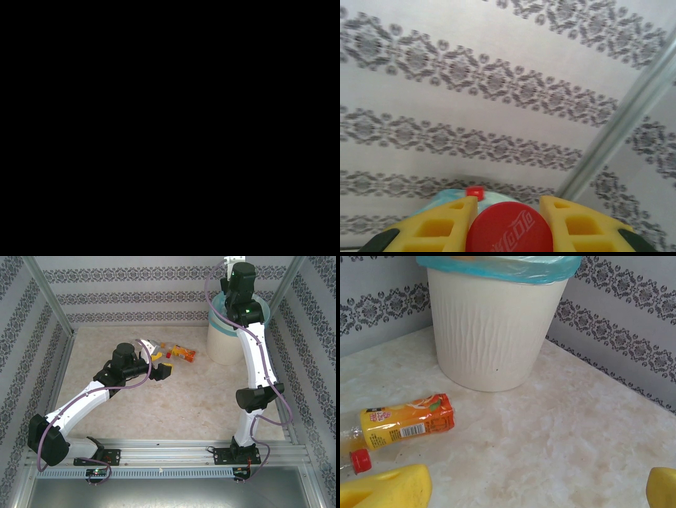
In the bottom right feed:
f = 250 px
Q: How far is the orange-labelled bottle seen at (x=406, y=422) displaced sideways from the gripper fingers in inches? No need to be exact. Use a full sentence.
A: The horizontal offset in the image from the tool tip to the orange-labelled bottle seen at (x=406, y=422) is 8 inches left.
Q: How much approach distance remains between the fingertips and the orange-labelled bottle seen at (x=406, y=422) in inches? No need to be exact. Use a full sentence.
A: The forward distance from the fingertips along the tool axis to the orange-labelled bottle seen at (x=406, y=422) is 9 inches.
